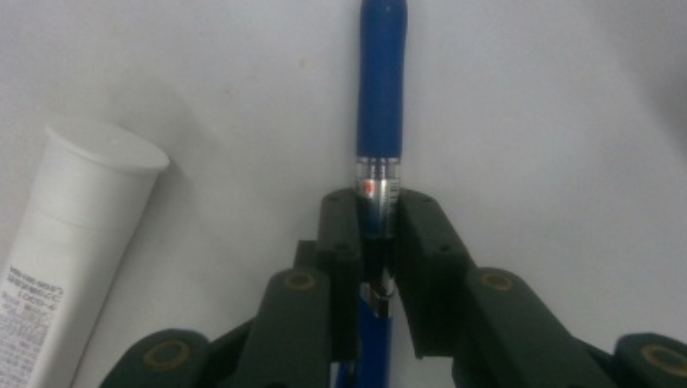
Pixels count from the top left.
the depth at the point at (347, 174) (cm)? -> 11 cm
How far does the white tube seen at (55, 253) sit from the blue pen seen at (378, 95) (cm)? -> 8 cm
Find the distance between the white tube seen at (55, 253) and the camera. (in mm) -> 88 mm
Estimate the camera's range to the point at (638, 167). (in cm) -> 11 cm
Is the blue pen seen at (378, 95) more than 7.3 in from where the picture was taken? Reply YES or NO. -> NO
